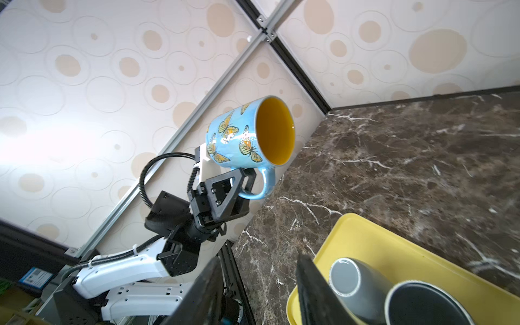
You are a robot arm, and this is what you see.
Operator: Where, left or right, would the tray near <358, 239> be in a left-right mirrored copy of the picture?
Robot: Left.
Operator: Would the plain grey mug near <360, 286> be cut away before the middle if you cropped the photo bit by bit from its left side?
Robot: No.
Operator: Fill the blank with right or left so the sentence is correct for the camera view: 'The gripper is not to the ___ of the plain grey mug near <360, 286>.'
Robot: Right.
